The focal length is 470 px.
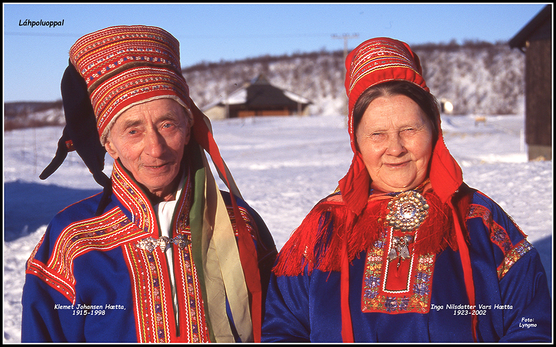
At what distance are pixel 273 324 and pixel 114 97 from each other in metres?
1.13

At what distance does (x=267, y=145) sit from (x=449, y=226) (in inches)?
675

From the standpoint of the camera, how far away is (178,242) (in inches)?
82.4

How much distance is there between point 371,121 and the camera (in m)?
1.83

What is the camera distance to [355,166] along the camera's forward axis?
193 centimetres

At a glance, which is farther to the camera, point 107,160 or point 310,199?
point 107,160

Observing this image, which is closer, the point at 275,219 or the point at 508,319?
the point at 508,319

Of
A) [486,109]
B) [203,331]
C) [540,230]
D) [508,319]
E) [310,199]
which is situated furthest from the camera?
[486,109]

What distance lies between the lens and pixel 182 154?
2.08 m

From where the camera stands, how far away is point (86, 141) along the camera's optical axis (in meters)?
2.08

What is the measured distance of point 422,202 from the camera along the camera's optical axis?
188 centimetres

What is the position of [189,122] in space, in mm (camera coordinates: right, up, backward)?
(-397, 231, -2133)

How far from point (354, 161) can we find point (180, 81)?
819mm

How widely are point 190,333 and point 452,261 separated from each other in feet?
3.65

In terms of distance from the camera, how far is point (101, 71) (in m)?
1.96

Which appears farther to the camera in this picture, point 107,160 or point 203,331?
point 107,160

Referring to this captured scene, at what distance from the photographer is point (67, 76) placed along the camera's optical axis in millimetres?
2012

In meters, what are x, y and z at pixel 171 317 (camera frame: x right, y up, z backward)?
(-0.45, -0.60, -1.99)

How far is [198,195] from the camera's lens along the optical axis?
217 cm

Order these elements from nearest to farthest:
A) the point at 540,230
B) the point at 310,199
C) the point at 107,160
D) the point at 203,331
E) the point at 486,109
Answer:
the point at 203,331 → the point at 540,230 → the point at 310,199 → the point at 107,160 → the point at 486,109

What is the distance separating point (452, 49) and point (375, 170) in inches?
2699

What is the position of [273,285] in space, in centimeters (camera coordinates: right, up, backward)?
(-2, -47, -201)

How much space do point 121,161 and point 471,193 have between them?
1.48 metres
